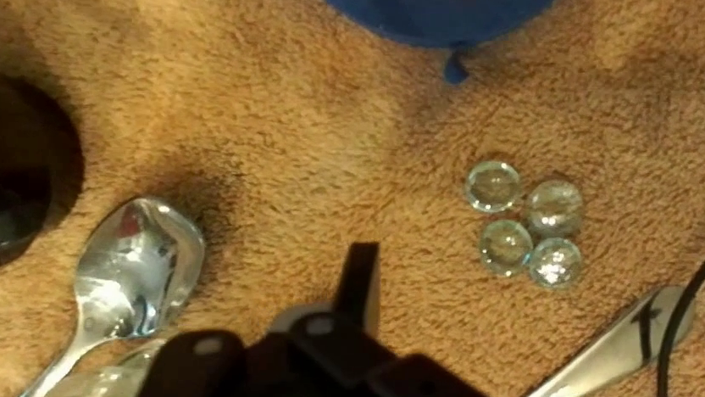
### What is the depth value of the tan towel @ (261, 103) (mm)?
218 mm

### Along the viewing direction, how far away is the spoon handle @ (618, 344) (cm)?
21.6 cm

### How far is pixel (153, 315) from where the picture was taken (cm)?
21.9 cm

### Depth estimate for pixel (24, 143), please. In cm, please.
19.3 cm

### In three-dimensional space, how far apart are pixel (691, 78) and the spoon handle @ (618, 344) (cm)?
9.7 cm

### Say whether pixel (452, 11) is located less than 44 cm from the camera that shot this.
yes

